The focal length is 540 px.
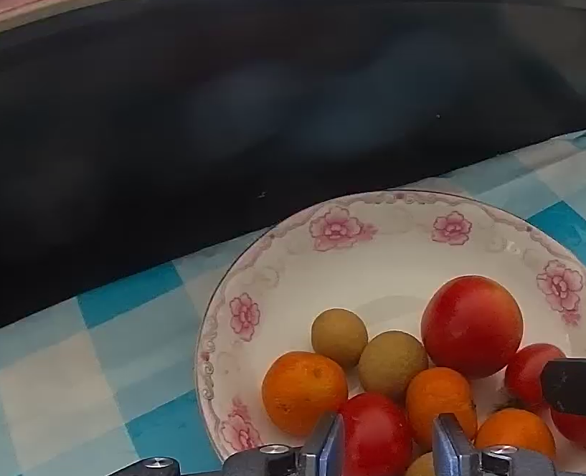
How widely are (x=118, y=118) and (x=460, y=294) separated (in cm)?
16.8

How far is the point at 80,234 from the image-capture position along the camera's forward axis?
0.26 meters

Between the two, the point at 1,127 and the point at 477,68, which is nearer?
the point at 1,127

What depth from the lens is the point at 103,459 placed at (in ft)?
0.69

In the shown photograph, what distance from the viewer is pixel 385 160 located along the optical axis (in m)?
0.30

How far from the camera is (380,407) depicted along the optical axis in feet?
0.62

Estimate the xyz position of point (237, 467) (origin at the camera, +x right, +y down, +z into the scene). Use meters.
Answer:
(-0.012, 0.044, 0.097)

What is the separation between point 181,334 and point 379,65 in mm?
165

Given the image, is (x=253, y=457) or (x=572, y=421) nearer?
(x=253, y=457)

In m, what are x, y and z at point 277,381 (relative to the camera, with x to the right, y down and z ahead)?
(-0.006, 0.053, 0.197)

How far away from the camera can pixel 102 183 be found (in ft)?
0.82

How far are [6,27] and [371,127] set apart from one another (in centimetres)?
19.3

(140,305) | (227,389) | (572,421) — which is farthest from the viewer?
(140,305)

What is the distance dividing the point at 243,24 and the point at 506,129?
190 millimetres

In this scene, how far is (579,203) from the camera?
304 mm

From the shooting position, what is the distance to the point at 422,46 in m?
0.26

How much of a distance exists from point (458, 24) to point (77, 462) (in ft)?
0.92

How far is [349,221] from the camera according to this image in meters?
0.27

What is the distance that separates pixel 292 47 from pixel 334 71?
0.03 m

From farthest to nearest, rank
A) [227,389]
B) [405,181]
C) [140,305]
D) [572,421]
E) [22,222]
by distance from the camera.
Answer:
[405,181]
[140,305]
[22,222]
[227,389]
[572,421]

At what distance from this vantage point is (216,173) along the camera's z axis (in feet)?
0.89

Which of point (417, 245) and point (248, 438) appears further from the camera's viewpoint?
point (417, 245)

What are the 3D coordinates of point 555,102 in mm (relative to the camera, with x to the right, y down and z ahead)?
(171, -96, 321)
